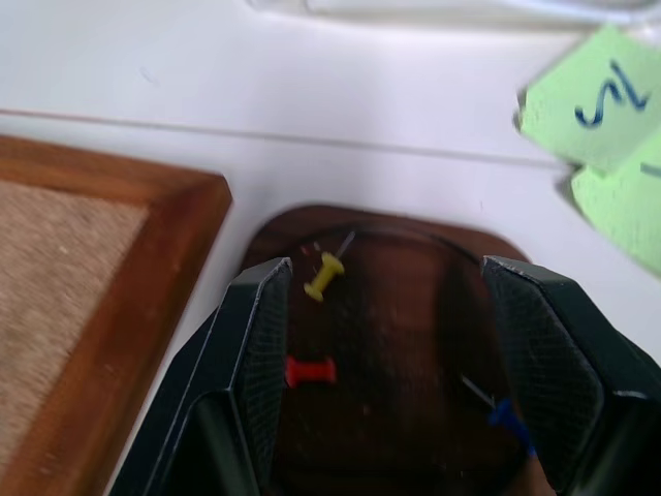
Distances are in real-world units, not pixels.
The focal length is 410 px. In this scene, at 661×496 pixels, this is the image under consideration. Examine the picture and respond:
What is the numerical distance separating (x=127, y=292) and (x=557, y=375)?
0.364ft

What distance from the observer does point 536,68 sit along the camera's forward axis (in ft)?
0.643

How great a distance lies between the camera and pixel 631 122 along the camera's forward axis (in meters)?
0.170

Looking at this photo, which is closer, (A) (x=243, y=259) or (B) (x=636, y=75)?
(A) (x=243, y=259)

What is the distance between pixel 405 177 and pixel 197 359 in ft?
0.390

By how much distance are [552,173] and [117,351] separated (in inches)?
6.59

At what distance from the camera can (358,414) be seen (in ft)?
0.348

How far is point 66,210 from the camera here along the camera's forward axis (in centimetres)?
13.8

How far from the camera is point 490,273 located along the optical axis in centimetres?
10.1

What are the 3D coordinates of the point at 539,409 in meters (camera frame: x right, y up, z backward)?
(0.039, -0.029, -0.073)

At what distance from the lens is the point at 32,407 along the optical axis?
0.105m

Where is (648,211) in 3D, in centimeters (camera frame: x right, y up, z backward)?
(11.9, 1.3, -14.9)

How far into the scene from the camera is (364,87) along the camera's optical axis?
189mm

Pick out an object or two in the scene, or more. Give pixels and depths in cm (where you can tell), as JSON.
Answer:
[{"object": "red pushpin", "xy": [309, 370], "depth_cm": 11.1}, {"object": "tray", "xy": [414, 412], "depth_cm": 10.7}, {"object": "yellow pushpin", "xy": [323, 276], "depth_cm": 12.6}, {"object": "cork board", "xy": [93, 270], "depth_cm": 12.5}, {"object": "blue pushpin", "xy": [506, 412]}]

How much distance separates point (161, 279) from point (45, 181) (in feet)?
0.211

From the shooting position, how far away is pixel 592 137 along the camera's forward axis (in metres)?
0.168

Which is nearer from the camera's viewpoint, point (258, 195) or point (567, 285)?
point (567, 285)

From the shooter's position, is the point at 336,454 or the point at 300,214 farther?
the point at 300,214
